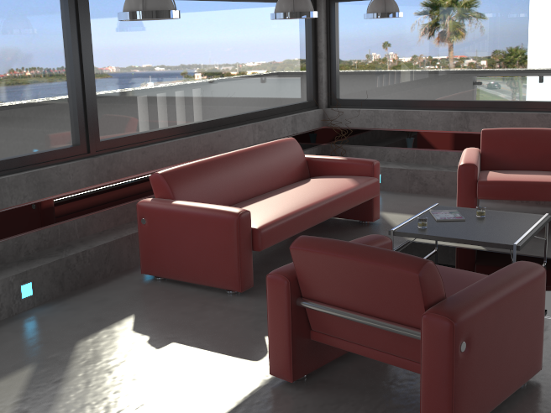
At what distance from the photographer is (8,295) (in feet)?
17.7

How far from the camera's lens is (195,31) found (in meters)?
7.72

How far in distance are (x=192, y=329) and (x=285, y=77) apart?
196 inches

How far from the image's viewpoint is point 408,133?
9435mm

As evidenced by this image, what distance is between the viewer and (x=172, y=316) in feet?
17.5

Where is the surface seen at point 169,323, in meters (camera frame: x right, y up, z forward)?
(-0.75, -0.82, 5.22)

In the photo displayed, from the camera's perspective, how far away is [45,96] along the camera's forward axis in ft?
20.0

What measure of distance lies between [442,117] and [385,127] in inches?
29.9

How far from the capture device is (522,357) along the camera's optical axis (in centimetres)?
402

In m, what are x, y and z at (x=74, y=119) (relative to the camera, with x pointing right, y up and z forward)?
(-1.75, 0.76, 6.39)

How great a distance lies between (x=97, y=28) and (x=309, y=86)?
155 inches

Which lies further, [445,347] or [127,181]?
[127,181]

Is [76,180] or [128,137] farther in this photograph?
[128,137]

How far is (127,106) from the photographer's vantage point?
6.95 meters

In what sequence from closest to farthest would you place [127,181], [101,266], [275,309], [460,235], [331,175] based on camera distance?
1. [275,309]
2. [460,235]
3. [101,266]
4. [127,181]
5. [331,175]

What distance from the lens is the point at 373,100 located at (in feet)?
31.9

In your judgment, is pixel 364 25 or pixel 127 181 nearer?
pixel 127 181

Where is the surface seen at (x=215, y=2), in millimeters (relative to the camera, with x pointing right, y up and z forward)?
(-648, 2198, 7974)

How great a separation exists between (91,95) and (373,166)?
9.45ft

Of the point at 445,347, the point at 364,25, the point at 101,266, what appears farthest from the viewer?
the point at 364,25

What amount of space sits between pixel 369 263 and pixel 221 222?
214 centimetres

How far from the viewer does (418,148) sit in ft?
30.9

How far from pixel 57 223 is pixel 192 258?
4.06 ft
